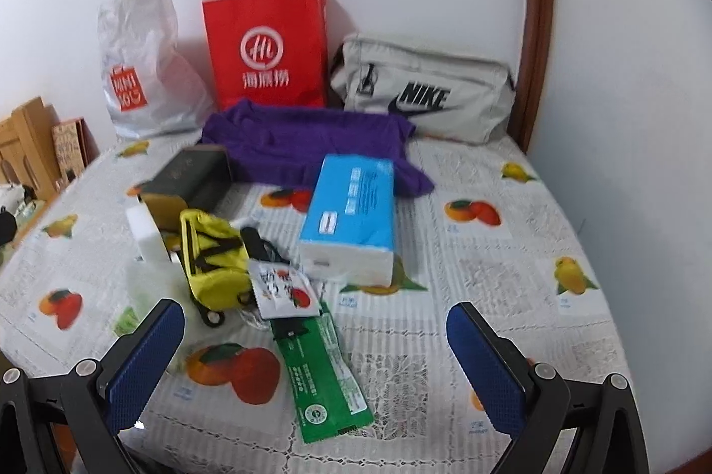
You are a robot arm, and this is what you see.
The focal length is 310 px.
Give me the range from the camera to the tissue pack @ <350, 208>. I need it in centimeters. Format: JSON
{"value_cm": 30.3}
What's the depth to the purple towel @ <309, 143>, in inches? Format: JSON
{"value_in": 20.9}
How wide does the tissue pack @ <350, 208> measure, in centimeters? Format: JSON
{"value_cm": 8.4}
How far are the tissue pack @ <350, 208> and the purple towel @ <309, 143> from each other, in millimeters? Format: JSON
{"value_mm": 261}
